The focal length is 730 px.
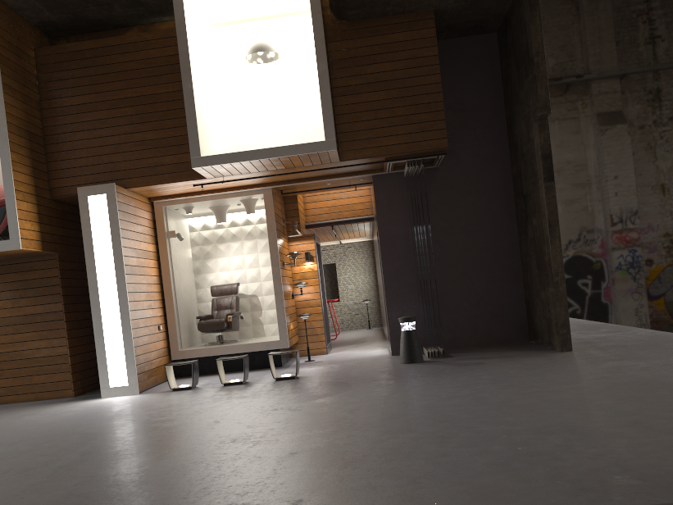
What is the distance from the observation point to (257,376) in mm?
11021

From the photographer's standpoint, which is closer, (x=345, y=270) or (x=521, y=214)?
(x=521, y=214)

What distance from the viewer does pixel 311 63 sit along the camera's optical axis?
11732 millimetres

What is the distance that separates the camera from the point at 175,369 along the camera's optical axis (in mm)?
12269

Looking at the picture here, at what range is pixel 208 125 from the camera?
35.5 feet

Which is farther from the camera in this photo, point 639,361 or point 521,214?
point 521,214

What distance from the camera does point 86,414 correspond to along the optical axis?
8729 mm

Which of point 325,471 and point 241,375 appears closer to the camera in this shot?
point 325,471

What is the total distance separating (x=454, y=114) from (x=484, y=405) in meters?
6.80

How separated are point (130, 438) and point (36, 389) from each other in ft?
16.4

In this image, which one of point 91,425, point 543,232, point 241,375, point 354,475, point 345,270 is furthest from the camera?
point 345,270

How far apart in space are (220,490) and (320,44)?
7.03 meters

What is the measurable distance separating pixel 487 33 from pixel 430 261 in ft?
12.9

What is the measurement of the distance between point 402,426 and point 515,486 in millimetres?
2052

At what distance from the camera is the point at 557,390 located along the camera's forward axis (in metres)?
6.88

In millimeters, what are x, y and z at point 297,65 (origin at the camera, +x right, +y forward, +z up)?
(-616, 11744, 2954)

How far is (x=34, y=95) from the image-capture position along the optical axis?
1094 centimetres

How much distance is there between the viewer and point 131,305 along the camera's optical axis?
10521 mm

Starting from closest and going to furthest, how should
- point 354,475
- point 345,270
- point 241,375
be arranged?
point 354,475
point 241,375
point 345,270

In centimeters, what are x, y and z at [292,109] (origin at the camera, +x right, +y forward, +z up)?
(-71, 1172, 226)

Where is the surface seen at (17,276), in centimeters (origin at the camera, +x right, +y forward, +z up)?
(-490, 1099, -37)

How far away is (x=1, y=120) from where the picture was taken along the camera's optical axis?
9.92m

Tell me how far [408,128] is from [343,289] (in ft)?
36.6
